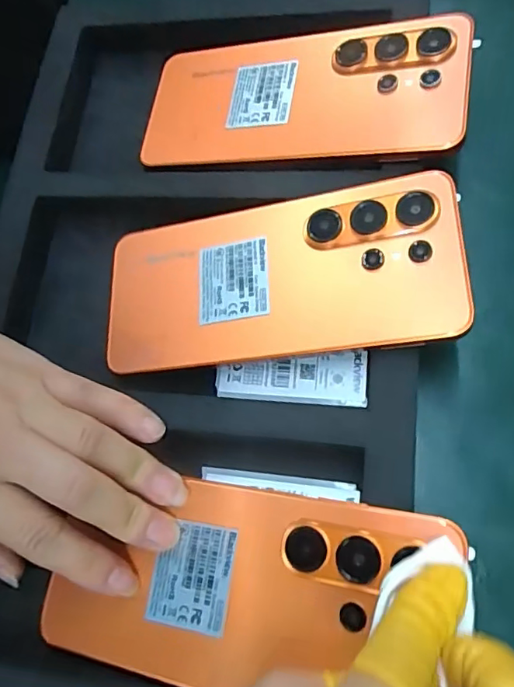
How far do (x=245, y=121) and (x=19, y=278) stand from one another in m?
0.150

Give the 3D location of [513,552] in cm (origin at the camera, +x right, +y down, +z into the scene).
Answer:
(10.7, 8.7, 22.0)

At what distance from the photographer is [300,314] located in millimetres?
240

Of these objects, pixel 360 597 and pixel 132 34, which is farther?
pixel 132 34

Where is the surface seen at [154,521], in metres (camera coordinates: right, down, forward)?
(-0.042, 0.073, 0.216)

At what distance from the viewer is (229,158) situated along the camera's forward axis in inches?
10.85

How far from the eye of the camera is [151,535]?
0.216 meters

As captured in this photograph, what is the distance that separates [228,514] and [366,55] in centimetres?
22.8

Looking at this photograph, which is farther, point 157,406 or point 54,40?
point 54,40

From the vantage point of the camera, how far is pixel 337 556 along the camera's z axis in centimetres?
19.7

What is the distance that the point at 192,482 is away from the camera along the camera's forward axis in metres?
0.225

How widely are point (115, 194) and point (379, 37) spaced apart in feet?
0.508

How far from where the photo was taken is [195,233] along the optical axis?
0.873 ft

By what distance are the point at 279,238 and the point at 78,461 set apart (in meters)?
0.133

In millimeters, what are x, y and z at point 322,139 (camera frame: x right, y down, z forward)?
(32, -99, 256)

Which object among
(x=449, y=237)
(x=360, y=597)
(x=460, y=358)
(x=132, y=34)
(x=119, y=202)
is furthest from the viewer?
(x=132, y=34)

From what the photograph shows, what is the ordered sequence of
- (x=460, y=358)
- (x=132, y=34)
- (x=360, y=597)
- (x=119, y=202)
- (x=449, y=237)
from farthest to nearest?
(x=132, y=34) > (x=119, y=202) > (x=460, y=358) > (x=449, y=237) > (x=360, y=597)

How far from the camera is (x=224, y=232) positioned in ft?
0.855

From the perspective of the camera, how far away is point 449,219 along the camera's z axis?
0.224 m

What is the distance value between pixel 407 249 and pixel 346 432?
0.271 ft

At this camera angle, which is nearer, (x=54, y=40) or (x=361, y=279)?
(x=361, y=279)

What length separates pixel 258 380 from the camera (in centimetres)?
25.3

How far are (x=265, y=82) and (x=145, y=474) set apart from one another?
211 millimetres
